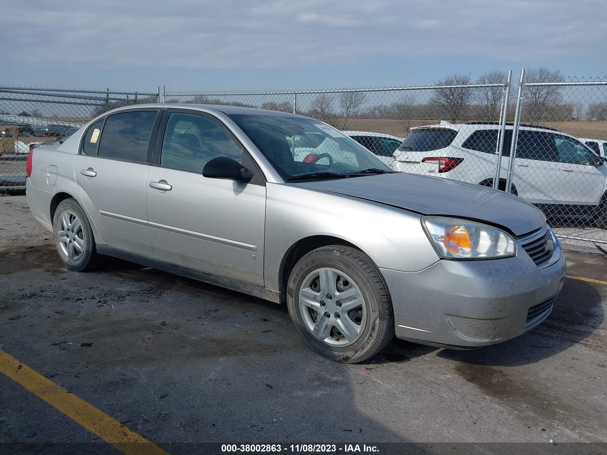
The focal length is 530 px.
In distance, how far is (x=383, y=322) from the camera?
3.20m

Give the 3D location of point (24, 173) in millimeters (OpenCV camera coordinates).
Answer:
(-6096, -1170, 11539)

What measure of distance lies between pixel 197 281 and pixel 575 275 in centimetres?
402

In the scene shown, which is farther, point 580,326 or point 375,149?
point 375,149

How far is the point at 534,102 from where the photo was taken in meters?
7.38

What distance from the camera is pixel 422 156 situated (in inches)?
325

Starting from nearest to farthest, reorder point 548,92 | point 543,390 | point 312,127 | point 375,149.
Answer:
1. point 543,390
2. point 312,127
3. point 548,92
4. point 375,149

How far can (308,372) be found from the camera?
3291mm

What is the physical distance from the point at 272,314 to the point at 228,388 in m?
1.31

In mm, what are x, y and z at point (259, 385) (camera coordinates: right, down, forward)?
(-256, 927, 3092)

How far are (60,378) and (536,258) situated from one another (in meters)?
3.00

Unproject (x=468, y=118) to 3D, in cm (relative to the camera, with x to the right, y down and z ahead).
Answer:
(264, -175, 848)

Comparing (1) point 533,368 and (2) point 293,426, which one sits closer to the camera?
(2) point 293,426

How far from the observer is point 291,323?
4.13 meters

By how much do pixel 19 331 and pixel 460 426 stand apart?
3.05 meters

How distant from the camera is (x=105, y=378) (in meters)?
3.13

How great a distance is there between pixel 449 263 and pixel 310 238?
95 centimetres

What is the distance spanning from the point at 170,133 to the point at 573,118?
247 inches

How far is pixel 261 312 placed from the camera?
4.37 metres

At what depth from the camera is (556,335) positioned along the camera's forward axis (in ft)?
13.2

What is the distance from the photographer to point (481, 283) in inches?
117

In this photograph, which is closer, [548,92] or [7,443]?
[7,443]

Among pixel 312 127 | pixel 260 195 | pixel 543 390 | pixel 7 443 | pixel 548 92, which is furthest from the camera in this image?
pixel 548 92
